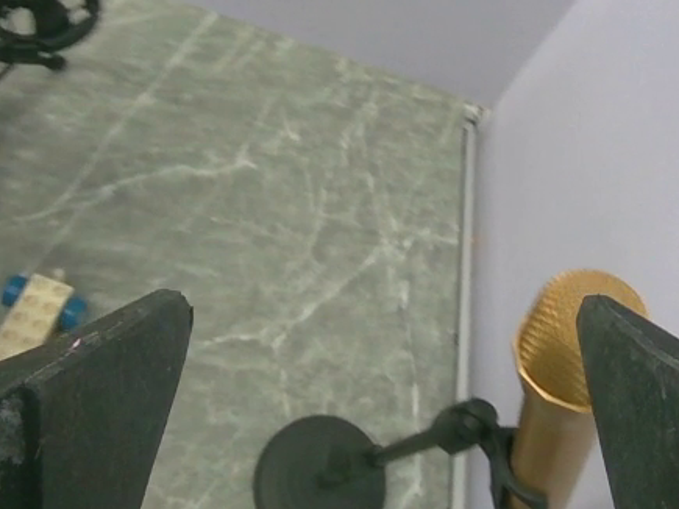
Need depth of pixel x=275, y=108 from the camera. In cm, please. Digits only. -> 76.5
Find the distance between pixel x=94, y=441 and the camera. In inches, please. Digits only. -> 4.4
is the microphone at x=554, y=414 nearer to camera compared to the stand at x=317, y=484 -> Yes
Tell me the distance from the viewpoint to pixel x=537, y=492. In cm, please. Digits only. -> 31.8
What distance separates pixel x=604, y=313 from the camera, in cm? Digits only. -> 12.3
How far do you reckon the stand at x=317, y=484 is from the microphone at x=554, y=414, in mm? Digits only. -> 364
